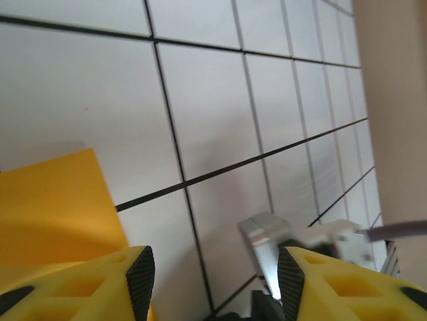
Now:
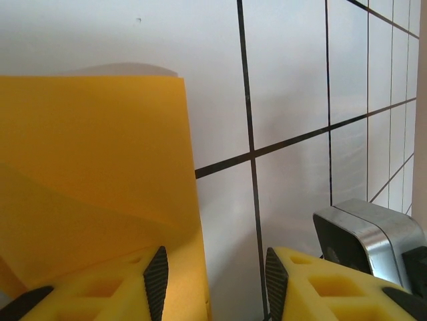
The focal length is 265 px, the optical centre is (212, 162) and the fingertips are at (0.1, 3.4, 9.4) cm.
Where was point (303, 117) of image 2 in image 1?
[235, 152]
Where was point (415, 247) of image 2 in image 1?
[285, 239]
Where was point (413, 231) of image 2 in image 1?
[285, 229]
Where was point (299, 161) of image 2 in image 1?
[233, 185]
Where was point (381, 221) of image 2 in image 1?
[269, 224]
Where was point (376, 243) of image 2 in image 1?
[260, 240]
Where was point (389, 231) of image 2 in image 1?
[271, 231]
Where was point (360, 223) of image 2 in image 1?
[254, 228]
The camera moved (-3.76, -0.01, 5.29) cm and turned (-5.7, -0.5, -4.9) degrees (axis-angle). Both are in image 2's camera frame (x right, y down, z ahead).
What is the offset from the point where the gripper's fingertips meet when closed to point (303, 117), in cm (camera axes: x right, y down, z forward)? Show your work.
Match in image 1: (235, 152)
Lens distortion: small
Corrected for the turn = (235, 152) rotated by (5.7, 0.5, 4.9) degrees = (239, 128)
Disparity in x = 239 - 303 = -64 px
Pixels from centre = 239 - 212 = 27 px
Depth = (focal length * move right - pixels from centre * move ahead) / disparity = (265 * (-3.76) - 27 * 5.29) / (-64) = (-996.4 - 142.83) / (-64) = -1139.23 / (-64) = 17.8 cm
Right of the camera = (x - centre x) * depth / focal length = (303 - 212) * 17.8 / 265 = 6.1 cm
Down from the camera = (y - centre y) * depth / focal length = (117 - 162) * 17.8 / 265 = -3.0 cm
From the fingertips = (right, down, depth) - fingertips = (6.1, -3.0, 17.8) - (0.1, 3.4, 9.4) = (6.0, -6.4, 8.4) cm
Is that point where the fingertips would close? no
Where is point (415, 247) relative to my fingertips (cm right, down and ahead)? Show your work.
Match in image 1: (285, 239)
Lens distortion: small
Corrected for the turn = (285, 239) rotated by (5.7, 0.5, 4.9) degrees = (280, 217)
Disparity in x = 280 - 415 = -135 px
Pixels from centre = 280 - 212 = 68 px
Depth = (focal length * move right - pixels from centre * move ahead) / disparity = (265 * (-3.76) - 68 * 5.29) / (-135) = (-996.4 - 359.72) / (-135) = -1356.12 / (-135) = 10.0 cm
Right of the camera ~ 7.8 cm
Down from the camera ~ 3.3 cm
From the fingertips = (right, down, depth) - fingertips = (7.8, 3.3, 10.0) - (0.1, 3.4, 9.4) = (7.7, -0.1, 0.6) cm
Is that point where the fingertips would close? no
